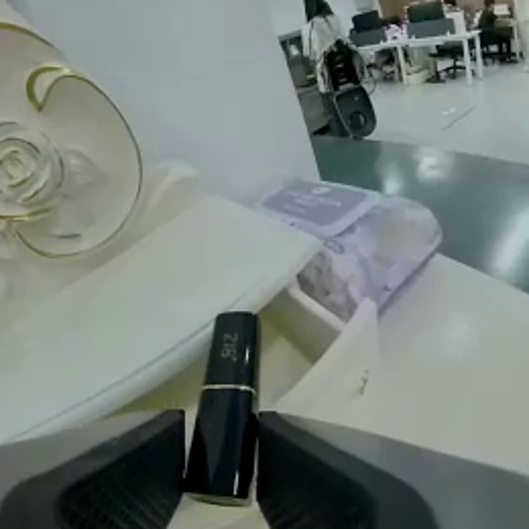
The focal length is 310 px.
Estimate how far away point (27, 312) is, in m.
0.23
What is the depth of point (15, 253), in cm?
20.7
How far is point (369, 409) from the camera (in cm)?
15.1
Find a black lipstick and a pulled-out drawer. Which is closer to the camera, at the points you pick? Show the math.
Black lipstick: at (228, 407), depth ≈ 10.9 cm
Pulled-out drawer: at (371, 350), depth ≈ 13.8 cm
Comparison: 10.9 < 13.8
Closer to the camera: black lipstick
